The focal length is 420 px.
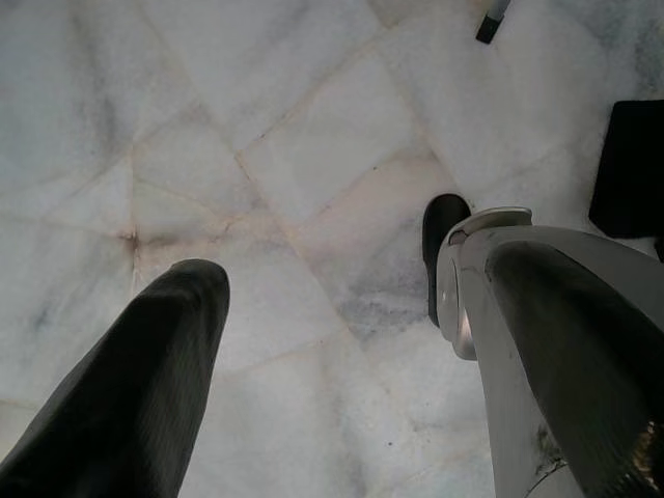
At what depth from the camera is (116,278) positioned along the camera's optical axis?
0.68m

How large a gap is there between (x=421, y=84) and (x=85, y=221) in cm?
56.8

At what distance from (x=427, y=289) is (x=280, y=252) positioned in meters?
0.23

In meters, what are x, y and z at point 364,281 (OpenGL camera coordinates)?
(0.039, -0.051, -0.636)

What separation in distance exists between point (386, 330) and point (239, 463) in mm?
326

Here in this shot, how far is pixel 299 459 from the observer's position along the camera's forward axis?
2.193 feet

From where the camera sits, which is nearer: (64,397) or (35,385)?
(64,397)

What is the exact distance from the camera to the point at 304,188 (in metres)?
0.64

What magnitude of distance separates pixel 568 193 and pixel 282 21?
48.0 cm

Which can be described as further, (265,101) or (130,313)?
(265,101)

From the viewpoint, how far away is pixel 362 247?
0.63 m

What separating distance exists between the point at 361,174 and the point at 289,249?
0.16 meters

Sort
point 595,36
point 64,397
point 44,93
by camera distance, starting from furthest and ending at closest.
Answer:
point 44,93
point 595,36
point 64,397

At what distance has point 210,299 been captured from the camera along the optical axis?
0.08 meters

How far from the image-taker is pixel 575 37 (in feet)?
1.89

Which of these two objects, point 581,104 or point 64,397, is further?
point 581,104

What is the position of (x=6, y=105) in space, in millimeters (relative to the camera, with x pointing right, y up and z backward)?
(-540, 232, -681)

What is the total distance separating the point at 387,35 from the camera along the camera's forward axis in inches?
23.68

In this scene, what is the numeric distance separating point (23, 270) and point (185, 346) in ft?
2.64

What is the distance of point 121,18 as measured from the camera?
2.114 feet

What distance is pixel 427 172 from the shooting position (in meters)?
0.61

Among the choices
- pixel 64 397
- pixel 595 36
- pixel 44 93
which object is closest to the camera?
pixel 64 397

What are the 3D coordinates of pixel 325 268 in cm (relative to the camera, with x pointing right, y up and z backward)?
(-2.0, -3.1, -64.1)
